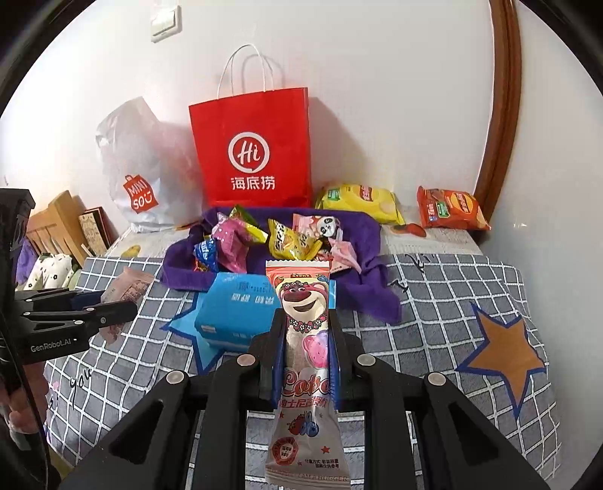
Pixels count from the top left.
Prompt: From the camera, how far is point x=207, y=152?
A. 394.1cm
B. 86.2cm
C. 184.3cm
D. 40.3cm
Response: D

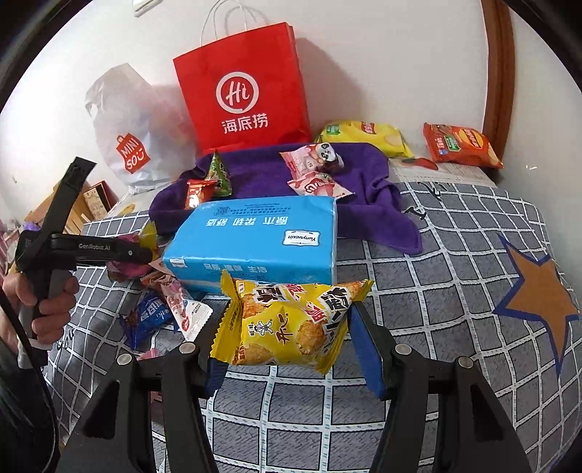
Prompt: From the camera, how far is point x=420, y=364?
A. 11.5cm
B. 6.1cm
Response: B

